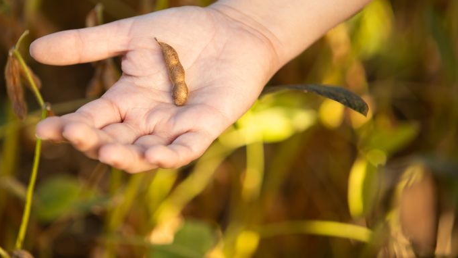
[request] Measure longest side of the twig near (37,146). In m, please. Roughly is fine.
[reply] My estimate is 0.14 metres.
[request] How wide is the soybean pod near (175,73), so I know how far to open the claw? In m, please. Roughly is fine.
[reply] It measures about 0.01 metres.
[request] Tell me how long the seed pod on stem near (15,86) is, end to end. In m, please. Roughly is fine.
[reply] Estimated 0.04 metres.
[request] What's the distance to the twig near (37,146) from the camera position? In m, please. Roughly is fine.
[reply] Looks like 0.52 metres.
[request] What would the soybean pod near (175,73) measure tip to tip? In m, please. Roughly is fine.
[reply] About 0.04 metres.
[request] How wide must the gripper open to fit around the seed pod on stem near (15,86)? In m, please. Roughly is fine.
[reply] It measures about 0.01 metres.
